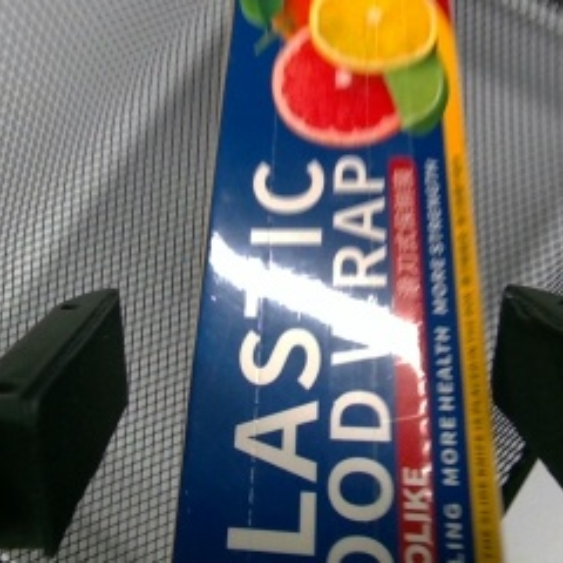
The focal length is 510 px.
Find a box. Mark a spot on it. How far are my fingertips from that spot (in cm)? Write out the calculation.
Where the fingertips would meet: pixel (306, 311), depth ≈ 11.2 cm
Box: pixel (338, 472), depth ≈ 8.1 cm
Ahead = object depth - fingertip depth = 8.1 - 11.2 = -3.1 cm
Right of the fingertips ≈ 0.3 cm
Down from the fingertips ≈ 2.4 cm
Total distance = √(ahead² + right² + down²) = √((-3.1)² + 0.3² + 2.4²) = 3.9 cm
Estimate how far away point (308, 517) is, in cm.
7.9
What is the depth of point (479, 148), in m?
0.198
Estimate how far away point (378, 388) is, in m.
0.085
